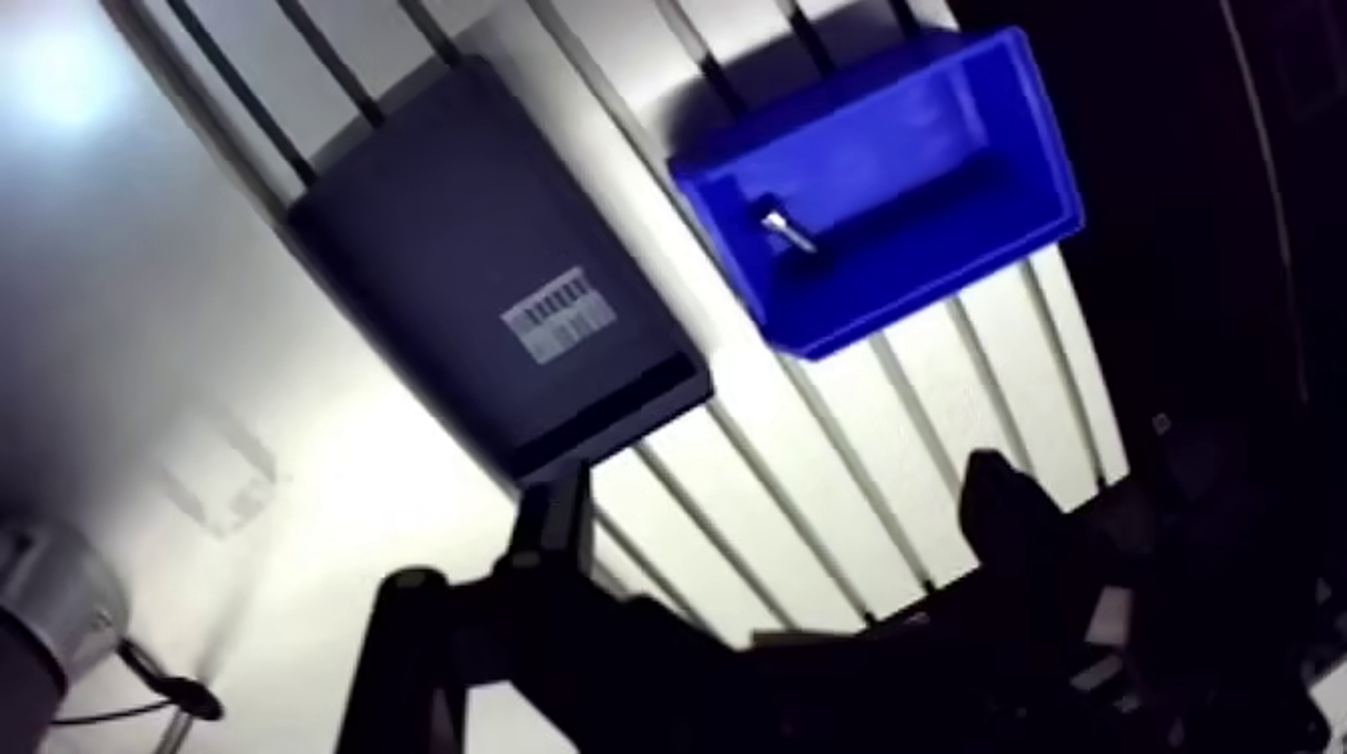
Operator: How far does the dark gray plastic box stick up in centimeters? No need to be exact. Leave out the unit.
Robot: 2
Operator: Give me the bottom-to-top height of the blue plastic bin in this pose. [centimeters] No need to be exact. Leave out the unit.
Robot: 7
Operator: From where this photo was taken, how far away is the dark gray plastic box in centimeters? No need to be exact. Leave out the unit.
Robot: 38
